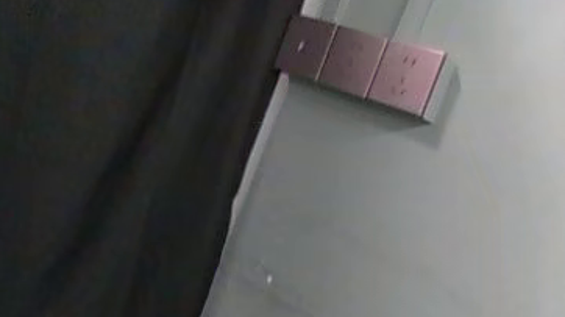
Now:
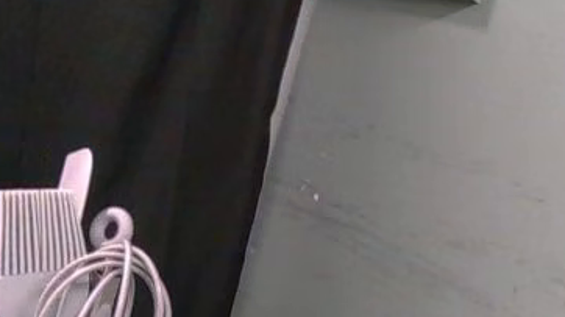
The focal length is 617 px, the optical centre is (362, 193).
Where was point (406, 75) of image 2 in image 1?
[362, 178]
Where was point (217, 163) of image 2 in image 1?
[178, 237]
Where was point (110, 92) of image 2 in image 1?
[82, 168]
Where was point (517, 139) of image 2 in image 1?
[456, 252]
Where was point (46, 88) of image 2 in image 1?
[21, 162]
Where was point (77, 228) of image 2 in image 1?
out of view
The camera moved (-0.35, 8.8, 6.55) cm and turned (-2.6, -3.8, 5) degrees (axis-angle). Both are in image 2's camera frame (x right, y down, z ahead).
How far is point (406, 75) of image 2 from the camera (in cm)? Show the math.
Same point in image 1: (362, 178)
Lens distortion: small
Corrected for the turn = (362, 178) rotated by (2.6, 3.8, -5) degrees = (400, 148)
Parallax in y = 148 - 75 = 73 px
Pixels from centre = 148 - 193 = -45 px
Depth = (focal length * move down - pixels from centre * move ahead) / parallax = (617 * 8.8 - (-45) * 6.55) / 73 = (5429.6 - (-294.75)) / 73 = 5724.35 / 73 = 78.4 cm
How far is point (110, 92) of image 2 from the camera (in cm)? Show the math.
Same point in image 1: (82, 168)
Lens distortion: small
Corrected for the turn = (82, 168) rotated by (2.6, 3.8, -5) degrees = (127, 163)
Parallax in y = 163 - 92 = 71 px
Pixels from centre = 163 - 193 = -30 px
Depth = (focal length * move down - pixels from centre * move ahead) / parallax = (617 * 8.8 - (-30) * 6.55) / 71 = (5429.6 - (-196.5)) / 71 = 5626.1 / 71 = 79.2 cm
